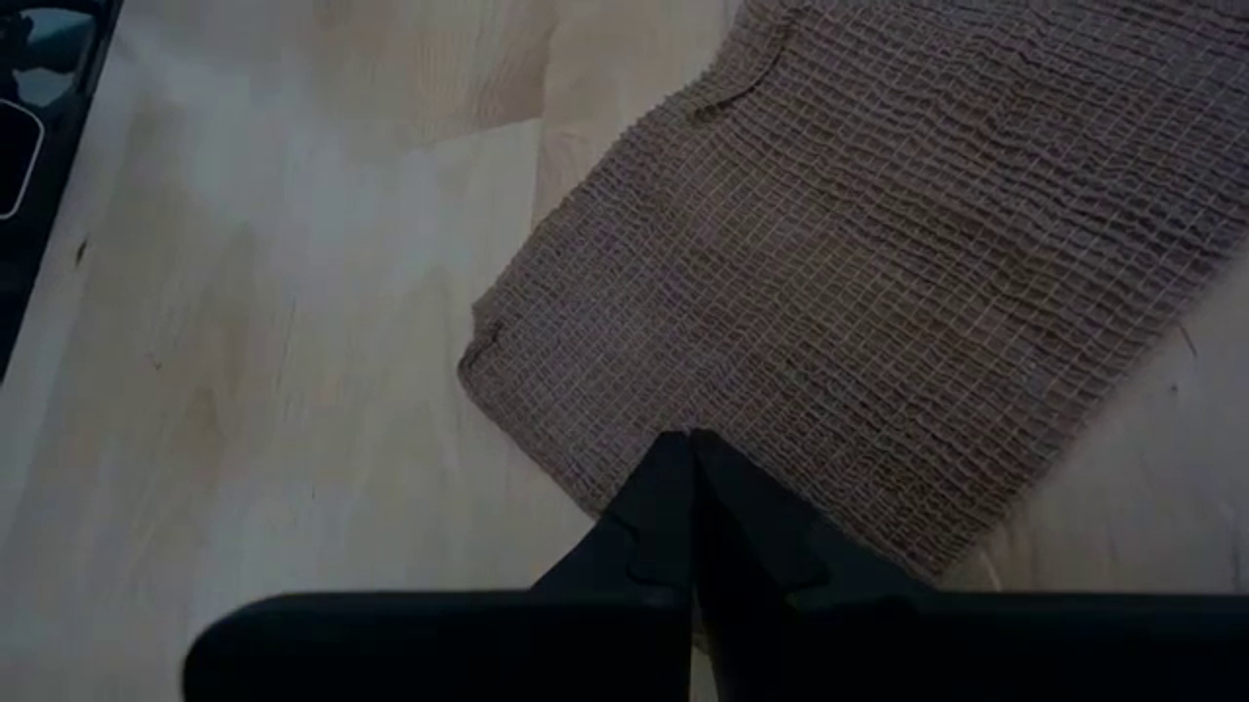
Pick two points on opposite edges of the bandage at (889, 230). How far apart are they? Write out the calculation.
Physical size ≈ 9.1 cm
Opposite edges: (710, 71), (1092, 410)
Size in the image = √((1092 − 710)² + (410 − 71)²) = 511 px
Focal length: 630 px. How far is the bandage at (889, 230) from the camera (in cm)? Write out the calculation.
Distance from the camera = focal length × physical size ÷ size in the image = 630 × 9.1 ÷ 511 = 11.2 cm
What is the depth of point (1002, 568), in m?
0.089
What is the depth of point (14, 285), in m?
0.216
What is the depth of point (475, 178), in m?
0.147
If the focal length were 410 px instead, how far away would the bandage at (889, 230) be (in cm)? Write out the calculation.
Distance from the camera = focal length × physical size ÷ size in the image = 410 × 9.1 ÷ 511 = 7.3 cm
